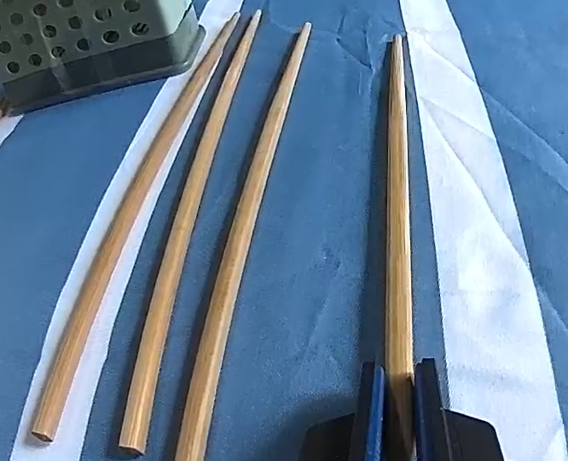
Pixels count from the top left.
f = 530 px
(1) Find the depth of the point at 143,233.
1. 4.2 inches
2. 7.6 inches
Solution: 2. 7.6 inches
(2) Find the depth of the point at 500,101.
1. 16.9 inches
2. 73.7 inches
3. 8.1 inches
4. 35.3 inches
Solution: 3. 8.1 inches
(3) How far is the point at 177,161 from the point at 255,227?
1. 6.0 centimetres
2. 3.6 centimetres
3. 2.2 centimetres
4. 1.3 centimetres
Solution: 1. 6.0 centimetres
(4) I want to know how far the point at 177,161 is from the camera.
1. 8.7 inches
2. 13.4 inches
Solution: 1. 8.7 inches
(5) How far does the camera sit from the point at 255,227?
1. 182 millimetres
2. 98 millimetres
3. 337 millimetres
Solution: 1. 182 millimetres
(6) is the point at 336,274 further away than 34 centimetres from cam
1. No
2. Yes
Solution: 1. No
